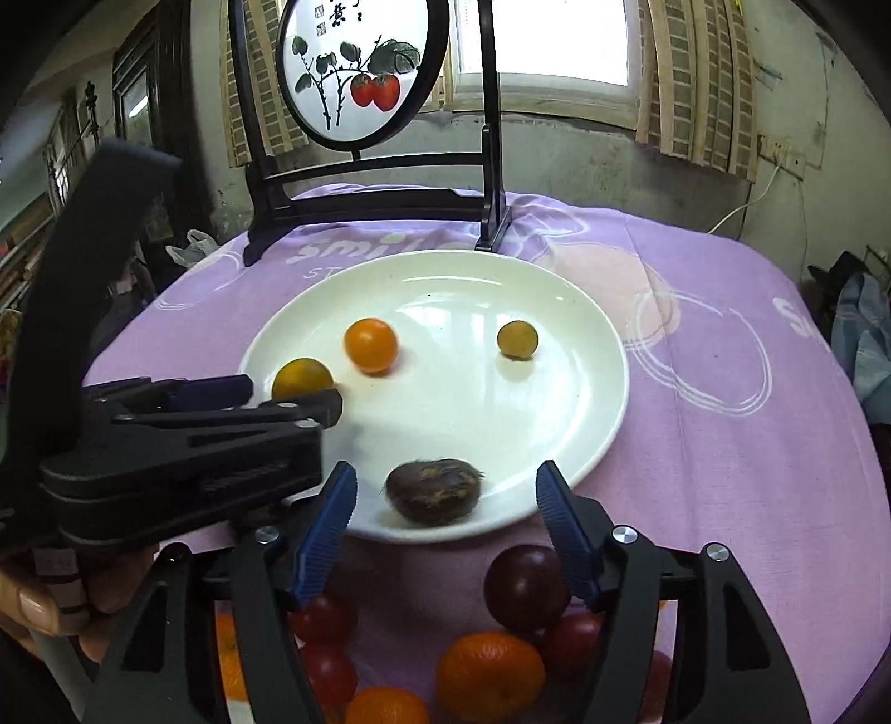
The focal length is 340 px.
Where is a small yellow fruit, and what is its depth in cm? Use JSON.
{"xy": [518, 338], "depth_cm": 22.4}
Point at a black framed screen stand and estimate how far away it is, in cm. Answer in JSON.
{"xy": [277, 212], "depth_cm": 43.2}
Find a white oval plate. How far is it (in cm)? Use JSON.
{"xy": [450, 398], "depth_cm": 21.7}
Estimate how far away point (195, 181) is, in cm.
100.4
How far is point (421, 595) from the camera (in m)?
0.139
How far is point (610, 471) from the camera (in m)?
0.174
